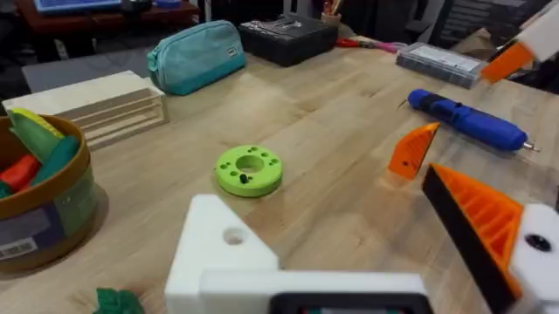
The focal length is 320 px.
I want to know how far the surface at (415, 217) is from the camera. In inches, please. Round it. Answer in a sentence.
The z-distance from the camera to the surface at (415, 217) is 16 inches.

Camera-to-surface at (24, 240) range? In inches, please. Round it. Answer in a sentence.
The picture puts the surface at (24, 240) at a depth of 11 inches.

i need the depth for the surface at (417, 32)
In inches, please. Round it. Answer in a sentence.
The picture puts the surface at (417, 32) at a depth of 54 inches.

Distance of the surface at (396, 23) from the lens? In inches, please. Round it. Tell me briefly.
The surface at (396, 23) sits 65 inches from the camera.

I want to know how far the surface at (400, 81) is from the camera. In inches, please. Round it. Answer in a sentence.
The surface at (400, 81) has a depth from the camera of 29 inches.

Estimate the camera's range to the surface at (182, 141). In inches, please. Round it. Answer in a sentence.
The surface at (182, 141) appears at a camera distance of 19 inches.

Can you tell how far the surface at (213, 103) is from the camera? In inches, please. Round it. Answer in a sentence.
From the lens, the surface at (213, 103) is about 23 inches away.

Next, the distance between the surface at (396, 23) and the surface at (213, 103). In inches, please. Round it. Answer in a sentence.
The actual distance between the surface at (396, 23) and the surface at (213, 103) is close to 56 inches.

